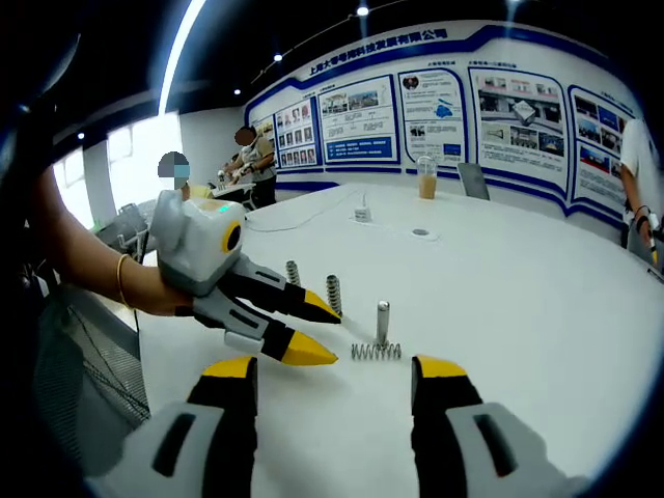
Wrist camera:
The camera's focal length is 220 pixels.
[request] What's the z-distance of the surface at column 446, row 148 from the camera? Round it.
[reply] about 1.7 m
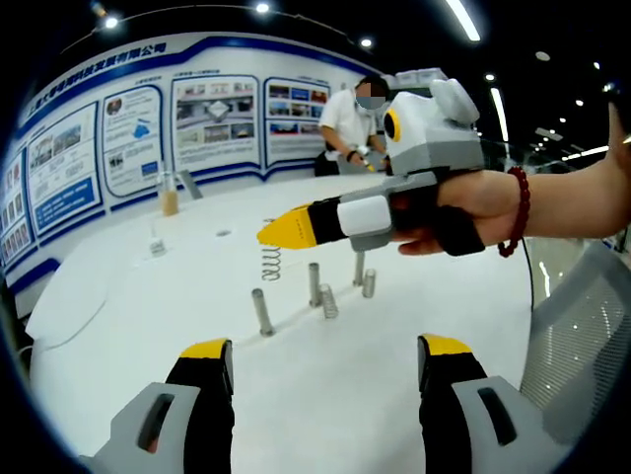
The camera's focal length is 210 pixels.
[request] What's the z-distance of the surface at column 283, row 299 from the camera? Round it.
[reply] about 0.3 m
